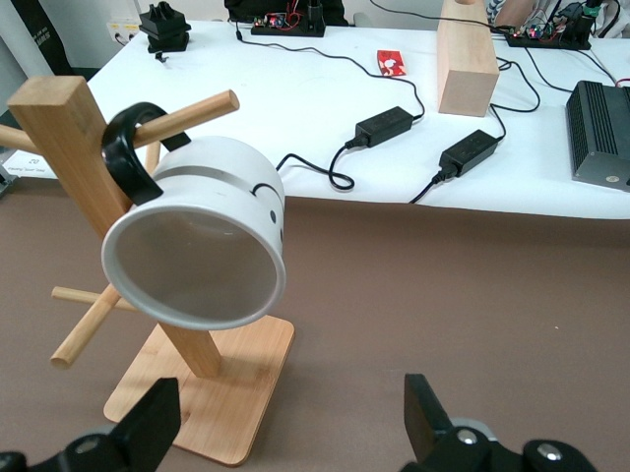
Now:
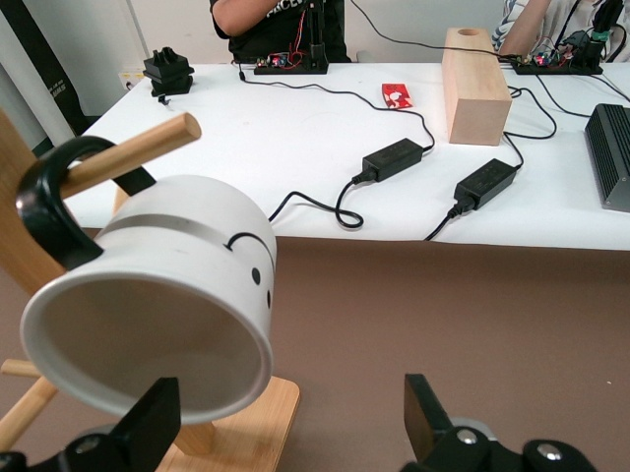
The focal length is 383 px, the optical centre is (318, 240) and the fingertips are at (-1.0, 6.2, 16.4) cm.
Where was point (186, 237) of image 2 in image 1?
[223, 184]
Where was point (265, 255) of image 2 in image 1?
[278, 202]
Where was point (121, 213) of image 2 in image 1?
[167, 164]
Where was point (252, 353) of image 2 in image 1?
[269, 274]
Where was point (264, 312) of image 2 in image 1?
[279, 243]
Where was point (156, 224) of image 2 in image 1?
[199, 173]
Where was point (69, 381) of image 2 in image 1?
[130, 292]
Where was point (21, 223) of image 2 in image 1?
[104, 169]
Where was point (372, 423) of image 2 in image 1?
[356, 356]
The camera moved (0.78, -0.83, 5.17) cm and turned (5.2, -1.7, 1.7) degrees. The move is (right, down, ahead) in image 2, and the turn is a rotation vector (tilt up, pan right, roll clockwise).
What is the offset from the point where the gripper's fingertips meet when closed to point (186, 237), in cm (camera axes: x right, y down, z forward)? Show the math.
Match in image 1: (223, 184)
Lens distortion: small
Corrected for the turn = (223, 184) rotated by (-5.2, 1.7, -1.7) degrees = (235, 222)
Disparity in x = 235 - 186 = 49 px
Pixels from centre = 235 - 318 = -83 px
Depth = (focal length * move right - pixels from centre * move ahead) / disparity = (383 * 0.78 - (-83) * 5.17) / 49 = (298.74 - (-429.11)) / 49 = 727.85 / 49 = 14.9 cm
Right of the camera = (x - centre x) * depth / focal length = (186 - 318) * 14.9 / 383 = -5.1 cm
Down from the camera = (y - centre y) * depth / focal length = (237 - 240) * 14.9 / 383 = -0.1 cm
From the fingertips = (right, down, depth) - fingertips = (-5.1, -0.1, 14.9) - (-1.0, 6.2, 16.4) = (-4.1, -6.3, -1.5) cm
If I closed now, would that point be between the fingertips? no
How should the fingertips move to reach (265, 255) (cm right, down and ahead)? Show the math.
Match in image 1: (278, 202)
Lens distortion: small
Corrected for the turn = (278, 202) rotated by (-5.2, 1.7, -1.7) degrees = (289, 238)
Disparity in x = 289 - 265 = 24 px
Pixels from centre = 289 - 318 = -29 px
Depth = (focal length * move right - pixels from centre * move ahead) / disparity = (383 * 0.78 - (-29) * 5.17) / 24 = (298.74 - (-149.93)) / 24 = 448.67 / 24 = 18.7 cm
Right of the camera = (x - centre x) * depth / focal length = (265 - 318) * 18.7 / 383 = -2.6 cm
Down from the camera = (y - centre y) * depth / focal length = (255 - 240) * 18.7 / 383 = 0.7 cm
From the fingertips = (right, down, depth) - fingertips = (-2.6, 0.7, 18.7) - (-1.0, 6.2, 16.4) = (-1.6, -5.5, 2.3) cm
If I closed now, would that point be between the fingertips? no
